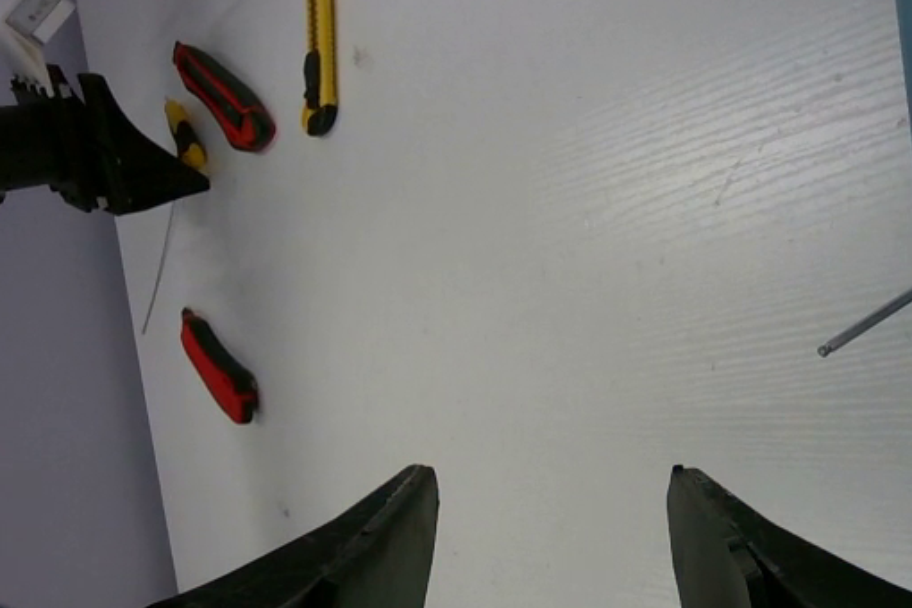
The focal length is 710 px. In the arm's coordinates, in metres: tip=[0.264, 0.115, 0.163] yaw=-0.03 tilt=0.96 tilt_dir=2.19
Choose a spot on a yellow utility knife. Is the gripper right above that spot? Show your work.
Yellow utility knife: at (319, 70)
Going straight down, the gripper lands at: (836, 388)
Error right in the picture ≈ -0.332 m
Error up in the picture ≈ 0.178 m
Picture right, in the arm's axes = (cos(yaw), sin(yaw)) = (cos(-0.03), sin(-0.03)) = (1.000, -0.030)
Picture up, in the arm's axes = (-sin(yaw), cos(yaw)) = (0.030, 1.000)
Move = error right · picture right + error up · picture up = -0.332 · (1.000, -0.030) + 0.178 · (0.030, 1.000) = (-0.327, 0.188) m
Goal = tip + move = (0.264, 0.115) + (-0.327, 0.188) = (-0.063, 0.303) m
Distance to move = √((-0.327)² + 0.188²) = 0.377 m
Lined up (within 0.02 m)? 0.377 ≥ 0.02, so no
